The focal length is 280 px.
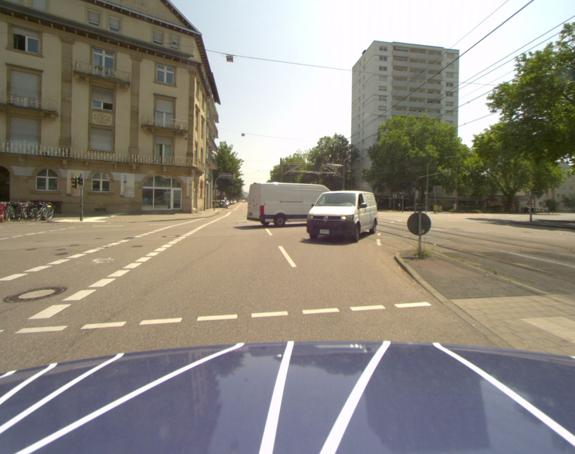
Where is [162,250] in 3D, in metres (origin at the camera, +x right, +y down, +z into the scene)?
(-4.10, 0.75, 9.46)

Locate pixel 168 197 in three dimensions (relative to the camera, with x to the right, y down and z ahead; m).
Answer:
(-13.02, -3.30, 30.95)

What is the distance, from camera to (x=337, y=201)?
12637 mm

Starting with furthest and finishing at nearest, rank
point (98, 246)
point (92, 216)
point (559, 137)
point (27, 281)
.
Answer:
point (559, 137), point (92, 216), point (98, 246), point (27, 281)

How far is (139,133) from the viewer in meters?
25.8

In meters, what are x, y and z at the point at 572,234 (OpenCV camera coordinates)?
(17.77, 0.45, 17.67)

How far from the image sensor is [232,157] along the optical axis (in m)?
59.4

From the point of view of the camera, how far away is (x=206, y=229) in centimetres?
1552

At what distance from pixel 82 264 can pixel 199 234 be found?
6510 millimetres

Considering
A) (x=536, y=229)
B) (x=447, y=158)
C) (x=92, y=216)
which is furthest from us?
(x=447, y=158)

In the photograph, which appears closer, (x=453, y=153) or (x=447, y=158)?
(x=447, y=158)

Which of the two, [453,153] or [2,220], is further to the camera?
[453,153]

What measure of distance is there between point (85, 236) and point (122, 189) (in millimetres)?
14539

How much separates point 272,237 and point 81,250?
22.5 feet

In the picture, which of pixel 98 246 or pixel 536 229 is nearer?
pixel 98 246

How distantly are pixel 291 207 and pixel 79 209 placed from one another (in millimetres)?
19399

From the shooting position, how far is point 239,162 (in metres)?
58.8

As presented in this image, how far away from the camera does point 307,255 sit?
8.90m

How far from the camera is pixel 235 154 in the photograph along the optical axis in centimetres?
5995

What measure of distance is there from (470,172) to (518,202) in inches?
877

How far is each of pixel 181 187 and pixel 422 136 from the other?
163ft

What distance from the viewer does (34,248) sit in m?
10.1

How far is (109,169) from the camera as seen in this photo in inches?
980
